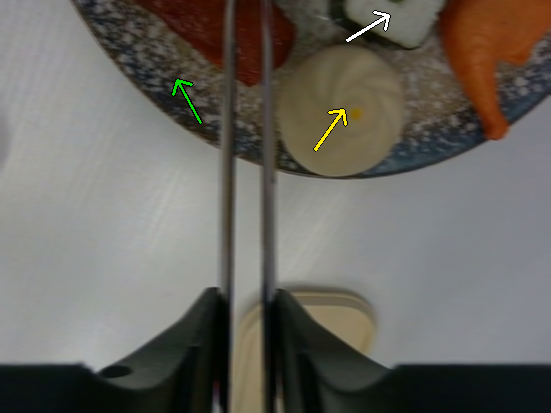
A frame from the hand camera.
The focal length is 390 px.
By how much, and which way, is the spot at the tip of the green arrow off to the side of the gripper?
Left 1.3 inches.

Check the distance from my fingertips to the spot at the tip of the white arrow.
5.1 inches.

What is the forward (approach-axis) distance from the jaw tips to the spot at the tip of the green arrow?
3.8 inches.

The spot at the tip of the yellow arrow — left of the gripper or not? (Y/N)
N.

